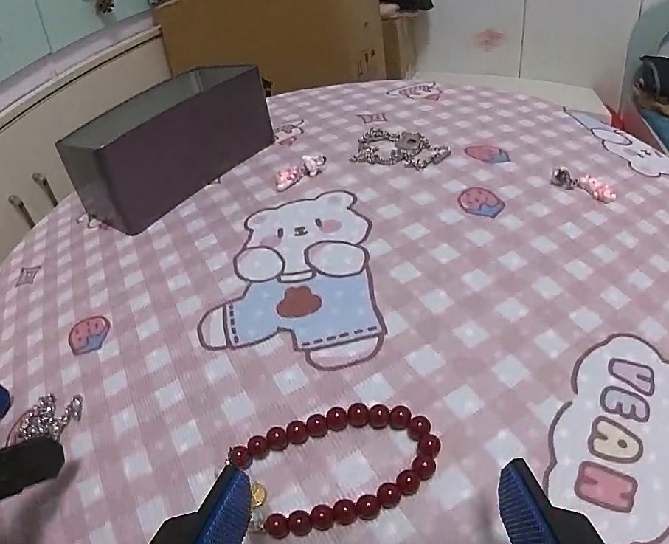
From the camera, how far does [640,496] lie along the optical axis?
11.5 cm

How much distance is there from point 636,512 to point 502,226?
0.162 meters

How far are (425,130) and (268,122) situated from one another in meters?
0.122

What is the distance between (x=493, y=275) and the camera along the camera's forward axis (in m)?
0.207

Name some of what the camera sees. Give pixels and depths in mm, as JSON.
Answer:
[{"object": "tablecloth", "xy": [526, 284], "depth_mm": 200}]

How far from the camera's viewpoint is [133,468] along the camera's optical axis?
0.155 m

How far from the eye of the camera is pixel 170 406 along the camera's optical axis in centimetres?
17.6

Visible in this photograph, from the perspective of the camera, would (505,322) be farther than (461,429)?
Yes

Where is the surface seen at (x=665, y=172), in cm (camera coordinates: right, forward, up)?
(24.3, 27.3, 8.9)

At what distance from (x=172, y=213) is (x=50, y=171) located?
0.643 metres

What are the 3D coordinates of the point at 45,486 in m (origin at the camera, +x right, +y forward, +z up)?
(-0.129, 0.153, -0.084)

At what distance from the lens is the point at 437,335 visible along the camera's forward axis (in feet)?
0.602

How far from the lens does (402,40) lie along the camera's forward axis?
1257 mm

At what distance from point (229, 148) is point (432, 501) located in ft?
0.927

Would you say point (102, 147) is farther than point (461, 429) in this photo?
Yes

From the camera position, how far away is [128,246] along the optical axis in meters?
0.281

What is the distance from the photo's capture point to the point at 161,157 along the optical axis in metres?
0.285

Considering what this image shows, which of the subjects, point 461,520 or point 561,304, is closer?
point 461,520
